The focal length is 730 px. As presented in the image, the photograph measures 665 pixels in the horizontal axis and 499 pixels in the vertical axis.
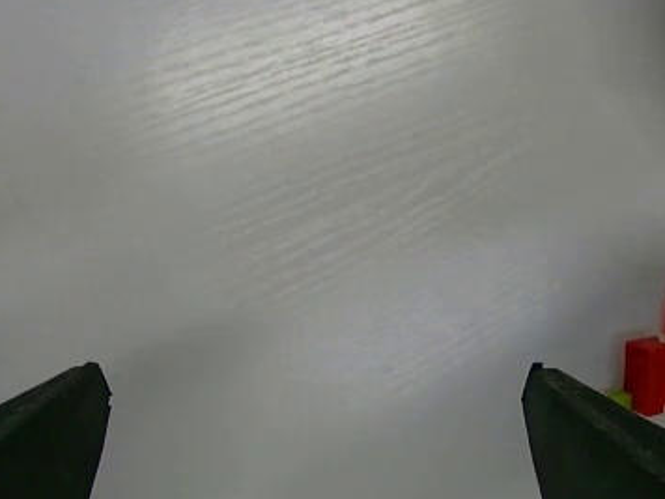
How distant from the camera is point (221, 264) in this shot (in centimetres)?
26.0

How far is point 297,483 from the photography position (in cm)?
28.0

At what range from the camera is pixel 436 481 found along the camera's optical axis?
11.92 inches

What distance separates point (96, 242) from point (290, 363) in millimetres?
82

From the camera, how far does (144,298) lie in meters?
0.25

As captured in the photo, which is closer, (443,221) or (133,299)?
(133,299)

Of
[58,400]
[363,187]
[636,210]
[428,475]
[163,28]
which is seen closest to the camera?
[58,400]

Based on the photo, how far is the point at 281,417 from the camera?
10.80 inches

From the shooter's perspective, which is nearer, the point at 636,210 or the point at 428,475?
the point at 428,475

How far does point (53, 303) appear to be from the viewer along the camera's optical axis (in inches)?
9.49

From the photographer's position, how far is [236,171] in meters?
0.26

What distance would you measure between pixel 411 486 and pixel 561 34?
194 millimetres

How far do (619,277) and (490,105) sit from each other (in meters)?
0.10

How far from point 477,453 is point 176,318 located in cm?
14.3

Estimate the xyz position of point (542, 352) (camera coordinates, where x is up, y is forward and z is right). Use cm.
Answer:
(-4.5, 31.4, 9.1)

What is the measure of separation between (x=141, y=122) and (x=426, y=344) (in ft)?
0.45

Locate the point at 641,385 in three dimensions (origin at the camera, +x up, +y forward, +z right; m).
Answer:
(-0.062, 0.325, 0.140)

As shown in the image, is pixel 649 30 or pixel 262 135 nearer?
pixel 262 135

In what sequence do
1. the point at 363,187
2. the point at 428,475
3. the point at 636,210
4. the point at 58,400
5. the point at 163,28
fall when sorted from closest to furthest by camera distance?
the point at 58,400 < the point at 163,28 < the point at 363,187 < the point at 428,475 < the point at 636,210

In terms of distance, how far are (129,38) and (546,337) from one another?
0.669ft

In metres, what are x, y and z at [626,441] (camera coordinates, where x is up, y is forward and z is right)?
(-0.027, 0.099, 0.041)

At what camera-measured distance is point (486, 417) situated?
30.8 centimetres

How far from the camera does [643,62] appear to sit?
31.4cm
